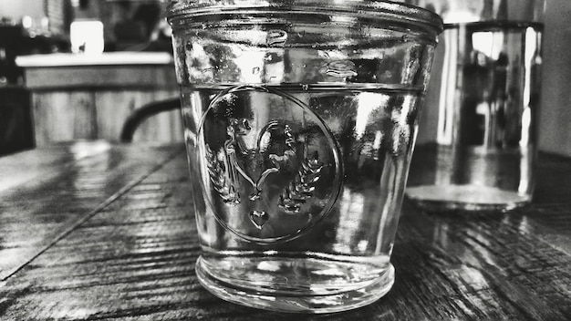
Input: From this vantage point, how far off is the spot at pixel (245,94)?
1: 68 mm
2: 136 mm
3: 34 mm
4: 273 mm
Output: 4
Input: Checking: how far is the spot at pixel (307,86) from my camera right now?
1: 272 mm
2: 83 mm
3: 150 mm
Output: 1
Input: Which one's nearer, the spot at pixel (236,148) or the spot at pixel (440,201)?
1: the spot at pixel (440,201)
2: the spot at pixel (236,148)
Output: 2
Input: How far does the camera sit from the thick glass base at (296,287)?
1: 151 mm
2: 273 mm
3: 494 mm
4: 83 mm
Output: 2
